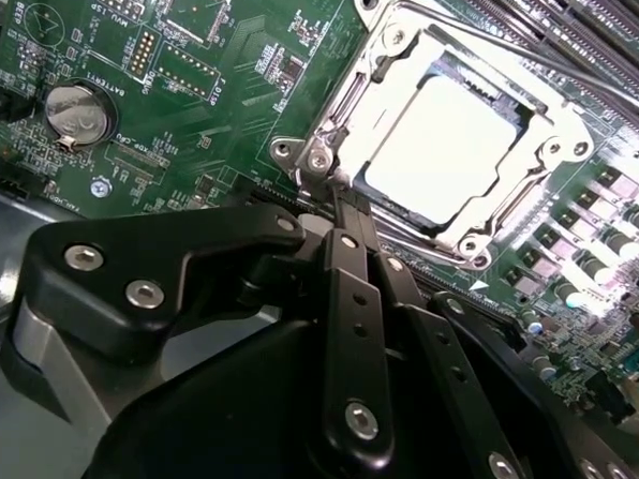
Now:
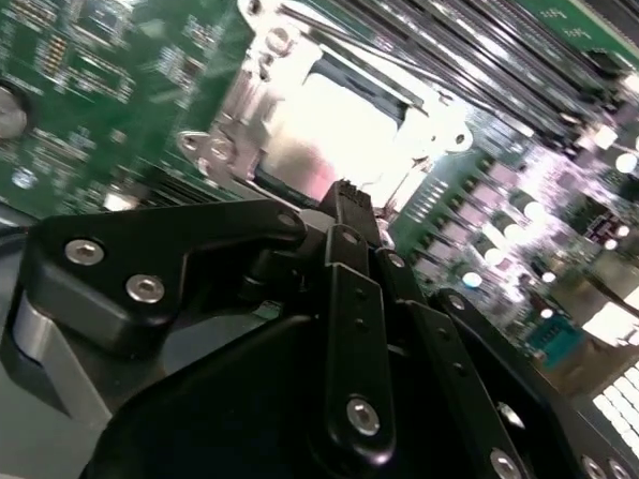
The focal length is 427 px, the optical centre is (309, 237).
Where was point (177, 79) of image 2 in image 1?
[274, 80]
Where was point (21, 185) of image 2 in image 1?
[96, 194]
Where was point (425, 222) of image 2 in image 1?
[530, 238]
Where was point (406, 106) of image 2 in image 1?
[531, 113]
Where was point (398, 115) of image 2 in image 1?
[519, 122]
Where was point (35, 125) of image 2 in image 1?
[117, 130]
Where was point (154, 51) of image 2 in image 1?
[252, 49]
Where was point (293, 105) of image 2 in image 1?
[404, 110]
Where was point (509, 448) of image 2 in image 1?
on the gripper
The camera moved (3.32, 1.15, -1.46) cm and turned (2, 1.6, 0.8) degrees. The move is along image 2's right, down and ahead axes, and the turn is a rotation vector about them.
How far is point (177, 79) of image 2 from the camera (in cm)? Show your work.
Match in image 1: (274, 80)
Lens distortion: small
With the camera's turn undone = (274, 80) rotated by (-2, -1.6, -0.8) degrees = (260, 97)
Shift in x = 260 − 177 = 83 px
Pixels from centre = 260 − 309 = -49 px
Depth = (focal length × move right − pixels from centre × move ahead) ÷ shift = (427 × 3.32 − (-49) × (-1.46)) ÷ 83 = (1417.64 − 71.54) ÷ 83 = 1346.1 ÷ 83 = 16.2 cm
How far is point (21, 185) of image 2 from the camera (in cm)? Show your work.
Match in image 1: (96, 194)
Lens distortion: small
With the camera's turn undone = (96, 194) rotated by (-2, -1.6, -0.8) degrees = (81, 212)
Shift in x = 81 − 21 = 60 px
Pixels from centre = 81 − 309 = -228 px
Depth = (focal length × move right − pixels from centre × move ahead) ÷ shift = (427 × 3.32 − (-228) × (-1.46)) ÷ 60 = (1417.64 − 332.88) ÷ 60 = 1084.76 ÷ 60 = 18.1 cm
